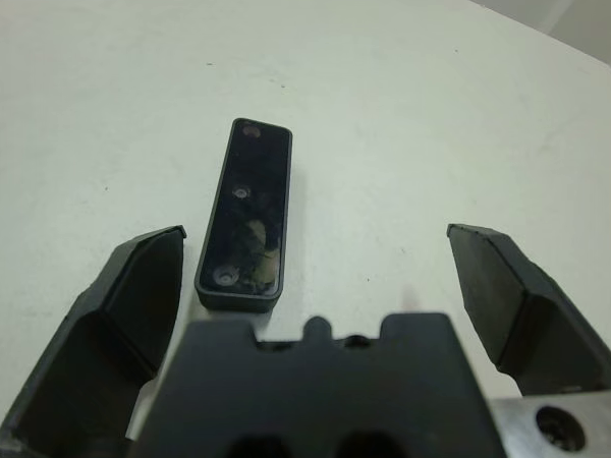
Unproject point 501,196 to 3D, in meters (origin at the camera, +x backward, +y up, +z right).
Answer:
(-0.183, 0.020, 0.122)

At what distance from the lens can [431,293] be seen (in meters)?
0.133

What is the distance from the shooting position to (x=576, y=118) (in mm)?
283

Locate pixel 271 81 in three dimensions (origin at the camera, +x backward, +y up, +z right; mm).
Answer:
(-197, 91, -21)

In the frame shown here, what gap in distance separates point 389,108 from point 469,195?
0.269 ft

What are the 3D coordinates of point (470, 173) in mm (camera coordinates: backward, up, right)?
(-189, 35, 105)

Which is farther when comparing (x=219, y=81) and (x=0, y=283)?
(x=219, y=81)

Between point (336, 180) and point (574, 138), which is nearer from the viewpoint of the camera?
point (336, 180)

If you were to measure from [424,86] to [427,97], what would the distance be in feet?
0.051

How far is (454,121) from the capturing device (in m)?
0.221

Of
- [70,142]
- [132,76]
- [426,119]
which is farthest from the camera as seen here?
[426,119]

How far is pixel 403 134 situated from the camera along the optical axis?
19.7 centimetres

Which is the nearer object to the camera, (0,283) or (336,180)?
(0,283)

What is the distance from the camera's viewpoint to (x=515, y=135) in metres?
0.230

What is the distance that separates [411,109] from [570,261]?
13.9 centimetres

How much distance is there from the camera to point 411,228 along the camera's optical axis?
6.00 inches

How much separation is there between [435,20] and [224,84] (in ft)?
0.929

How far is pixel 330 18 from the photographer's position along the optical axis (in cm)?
27.3

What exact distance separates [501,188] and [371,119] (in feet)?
0.310

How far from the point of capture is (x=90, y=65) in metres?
0.174

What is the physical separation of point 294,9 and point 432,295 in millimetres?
263

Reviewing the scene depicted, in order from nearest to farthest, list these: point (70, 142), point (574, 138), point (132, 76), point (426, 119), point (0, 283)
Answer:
point (0, 283), point (70, 142), point (132, 76), point (426, 119), point (574, 138)

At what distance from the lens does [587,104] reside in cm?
31.4
